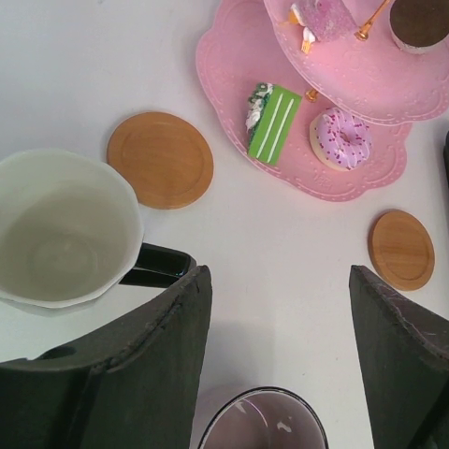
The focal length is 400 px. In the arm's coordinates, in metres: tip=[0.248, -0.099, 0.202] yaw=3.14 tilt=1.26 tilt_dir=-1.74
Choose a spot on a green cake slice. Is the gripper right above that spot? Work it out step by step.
Green cake slice: pixel (272, 100)
Going straight down, the gripper lands at: (172, 323)
Error right in the picture ≈ 0.064 m
Error up in the picture ≈ 0.197 m
Picture right, in the arm's axes = (cos(yaw), sin(yaw)) = (cos(3.14), sin(3.14)) = (-1.000, 0.002)
Picture up, in the arm's axes = (-sin(yaw), cos(yaw)) = (-0.002, -1.000)
Move = error right * picture right + error up * picture up = 0.064 * (-1.000, 0.002) + 0.197 * (-0.002, -1.000) = (-0.064, -0.197) m
New position = tip + move = (0.248, -0.099) + (-0.064, -0.197) = (0.184, -0.296) m
Distance to move = sqrt((-0.064)^2 + (-0.197)^2) = 0.207 m
Lined up (within 0.02 m)? 0.207 >= 0.02, so no
